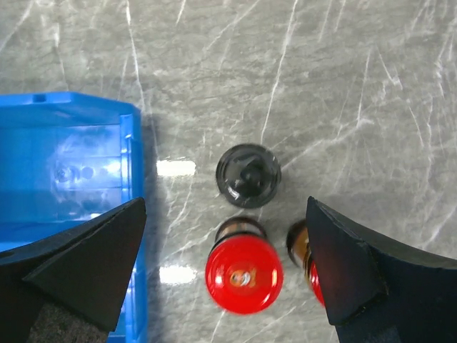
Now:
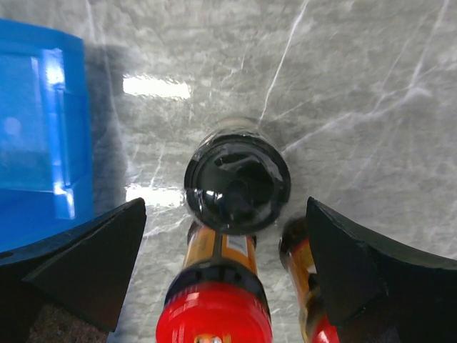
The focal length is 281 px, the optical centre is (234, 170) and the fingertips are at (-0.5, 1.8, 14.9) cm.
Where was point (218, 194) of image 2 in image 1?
[237, 179]
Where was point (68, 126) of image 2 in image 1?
[132, 164]
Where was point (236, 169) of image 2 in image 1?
[247, 163]
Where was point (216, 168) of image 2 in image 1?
[234, 164]
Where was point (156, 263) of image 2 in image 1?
[190, 273]
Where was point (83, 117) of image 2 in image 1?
[140, 158]
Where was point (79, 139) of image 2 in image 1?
[138, 172]
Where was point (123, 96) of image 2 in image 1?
[163, 145]
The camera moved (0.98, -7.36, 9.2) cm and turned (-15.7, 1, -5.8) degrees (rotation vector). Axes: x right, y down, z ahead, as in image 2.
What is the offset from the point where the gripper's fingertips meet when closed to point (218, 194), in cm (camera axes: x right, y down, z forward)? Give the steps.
Match in image 1: (237, 179)
Lens distortion: small
Without the rotation = (237, 179) rotated by (15.7, -1, 5.8) degrees = (235, 101)
Disparity in y = 101 - 194 = -93 px
Pixels from centre = 101 - 170 = -69 px
Depth = (focal length * move down - pixels from centre * move ahead) / disparity = (281 * (-7.36) - (-69) * 9.2) / (-93) = (-2068.16 - (-634.8)) / (-93) = -1433.36 / (-93) = 15.4 cm
Right of the camera = (x - centre x) * depth / focal length = (218 - 234) * 15.4 / 281 = -0.9 cm
Down from the camera = (y - centre y) * depth / focal length = (194 - 170) * 15.4 / 281 = 1.3 cm
From the fingertips = (right, down, depth) - fingertips = (-0.9, 1.3, 15.4) - (-0.5, 1.8, 14.9) = (-0.4, -0.5, 0.5) cm
Between the fingers? maybe
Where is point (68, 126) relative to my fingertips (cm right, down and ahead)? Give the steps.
Match in image 1: (132, 164)
Lens distortion: small
Without the rotation = (132, 164) rotated by (15.7, -1, 5.8) degrees = (126, 73)
Disparity in x = 126 - 68 = 58 px
Pixels from centre = 126 - 234 = -108 px
Depth = (focal length * move right - pixels from centre * move ahead) / disparity = (281 * 0.98 - (-108) * 9.2) / 58 = (275.38 - (-993.6)) / 58 = 1268.98 / 58 = 21.9 cm
Right of the camera = (x - centre x) * depth / focal length = (68 - 234) * 21.9 / 281 = -12.9 cm
Down from the camera = (y - centre y) * depth / focal length = (126 - 170) * 21.9 / 281 = -3.4 cm
From the fingertips = (right, down, depth) - fingertips = (-12.9, -3.4, 21.9) - (-0.5, 1.8, 14.9) = (-12.4, -5.2, 7.0) cm
Between the fingers? no
